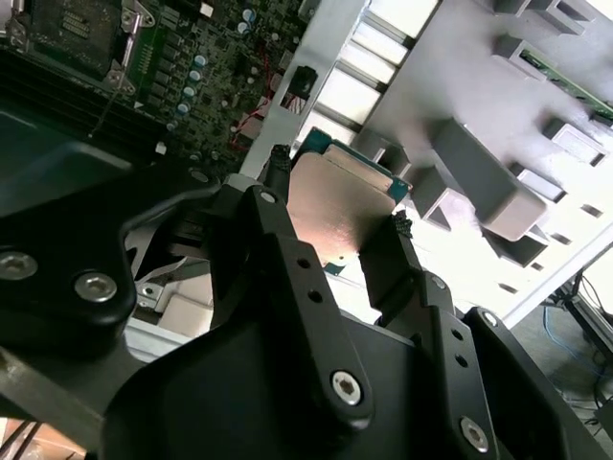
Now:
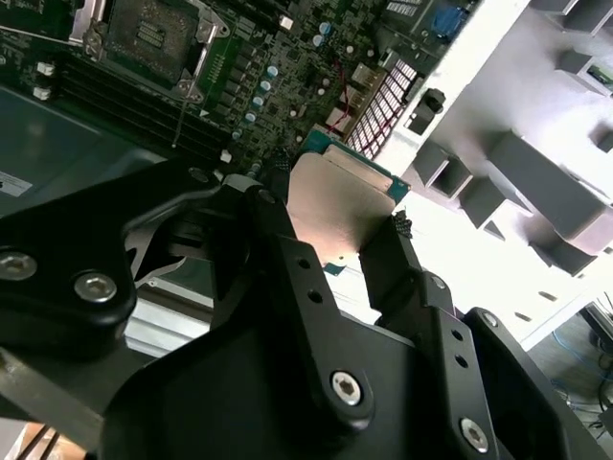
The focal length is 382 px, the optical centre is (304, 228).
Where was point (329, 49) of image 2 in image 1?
[257, 37]
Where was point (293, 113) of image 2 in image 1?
[224, 103]
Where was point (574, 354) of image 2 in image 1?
[568, 350]
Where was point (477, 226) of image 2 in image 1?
[421, 217]
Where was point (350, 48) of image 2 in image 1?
[275, 35]
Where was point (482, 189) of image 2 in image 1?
[427, 179]
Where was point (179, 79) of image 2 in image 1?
[109, 70]
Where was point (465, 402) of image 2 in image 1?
on the gripper
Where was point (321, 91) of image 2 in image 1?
[250, 80]
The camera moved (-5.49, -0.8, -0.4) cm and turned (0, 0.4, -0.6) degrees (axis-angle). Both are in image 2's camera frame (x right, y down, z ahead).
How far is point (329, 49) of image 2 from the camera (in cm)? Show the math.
Same point in image 1: (257, 37)
Lens distortion: small
With the camera's turn undone = (257, 37) rotated by (0, -0.4, 0.6) degrees = (256, 36)
Disparity in x = 256 - 329 = -73 px
Pixels from centre = 256 - 304 = -48 px
Depth = (focal length · move right - pixels from centre · move ahead) / disparity = (382 · (-5.49) - (-48) · (-0.4)) / (-73) = (-2097.18 - 19.2) / (-73) = -2116.38 / (-73) = 29.0 cm
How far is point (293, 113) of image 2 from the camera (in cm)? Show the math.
Same point in image 1: (224, 103)
Lens distortion: small
With the camera's turn undone = (224, 103) rotated by (0, -0.4, 0.6) degrees = (223, 102)
Disparity in x = 223 - 293 = -70 px
Pixels from centre = 223 - 304 = -81 px
Depth = (focal length · move right - pixels from centre · move ahead) / disparity = (382 · (-5.49) - (-81) · (-0.4)) / (-70) = (-2097.18 - 32.4) / (-70) = -2129.58 / (-70) = 30.4 cm
